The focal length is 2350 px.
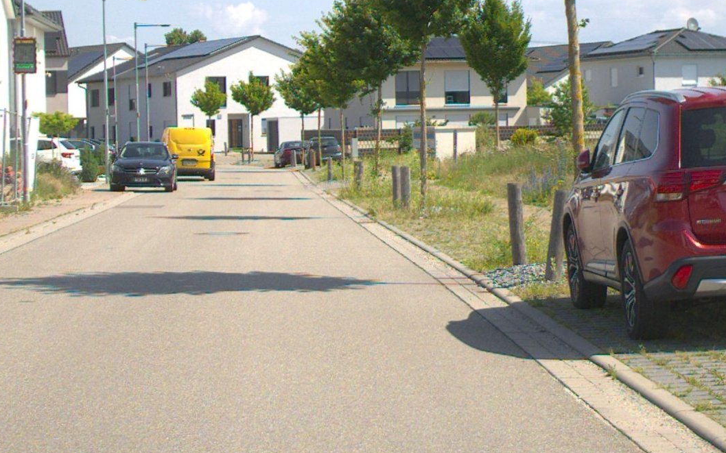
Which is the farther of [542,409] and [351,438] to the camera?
[542,409]

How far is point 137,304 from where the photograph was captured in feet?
63.8

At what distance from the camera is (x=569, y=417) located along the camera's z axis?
12.1 meters

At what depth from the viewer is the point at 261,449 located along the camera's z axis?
1098 cm

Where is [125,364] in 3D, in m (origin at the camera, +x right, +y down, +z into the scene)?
(-1.48, 0.86, 14.69)

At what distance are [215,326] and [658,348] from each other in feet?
12.3

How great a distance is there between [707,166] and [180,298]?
22.1 feet

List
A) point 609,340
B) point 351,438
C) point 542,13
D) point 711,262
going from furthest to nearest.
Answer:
point 542,13, point 609,340, point 711,262, point 351,438

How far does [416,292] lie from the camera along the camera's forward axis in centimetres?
2088

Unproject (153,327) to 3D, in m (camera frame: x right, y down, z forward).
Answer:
(-1.55, 0.75, 17.44)

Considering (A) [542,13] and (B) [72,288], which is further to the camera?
(A) [542,13]

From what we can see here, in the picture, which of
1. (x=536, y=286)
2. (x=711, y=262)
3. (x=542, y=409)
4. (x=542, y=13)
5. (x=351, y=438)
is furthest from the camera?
(x=542, y=13)

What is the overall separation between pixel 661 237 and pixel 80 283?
27.2 ft

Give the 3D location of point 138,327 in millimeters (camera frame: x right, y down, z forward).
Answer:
(-1665, 745, 17425)

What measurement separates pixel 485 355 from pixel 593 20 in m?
7.15

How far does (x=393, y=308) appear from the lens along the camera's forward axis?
19344mm

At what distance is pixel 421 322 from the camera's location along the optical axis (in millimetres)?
17867

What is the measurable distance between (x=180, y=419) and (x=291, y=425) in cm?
62

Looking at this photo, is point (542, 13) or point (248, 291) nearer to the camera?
point (248, 291)

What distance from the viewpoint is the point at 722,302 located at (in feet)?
50.1

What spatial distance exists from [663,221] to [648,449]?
419cm

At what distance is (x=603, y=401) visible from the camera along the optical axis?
12892 mm

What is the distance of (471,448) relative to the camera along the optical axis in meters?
11.0
